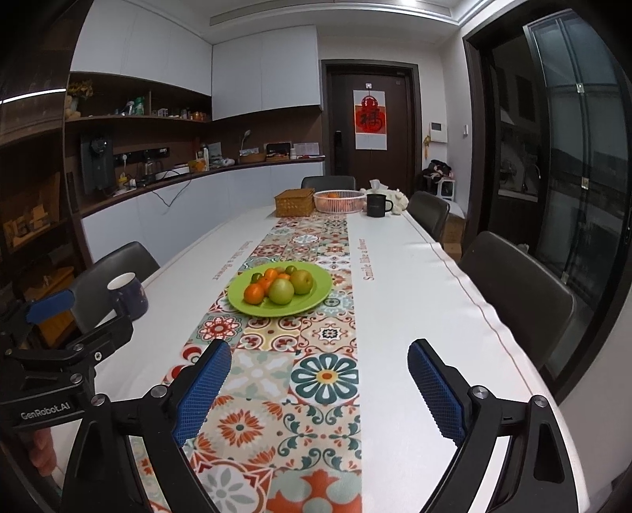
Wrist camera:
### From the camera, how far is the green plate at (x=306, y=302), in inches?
17.5 inches

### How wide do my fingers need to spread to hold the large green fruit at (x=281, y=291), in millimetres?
46 millimetres

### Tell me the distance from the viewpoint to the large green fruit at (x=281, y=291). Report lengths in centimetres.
43.8 centimetres

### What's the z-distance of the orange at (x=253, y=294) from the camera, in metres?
0.439 metres

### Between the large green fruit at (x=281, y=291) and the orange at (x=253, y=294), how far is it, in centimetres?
5.5 centimetres

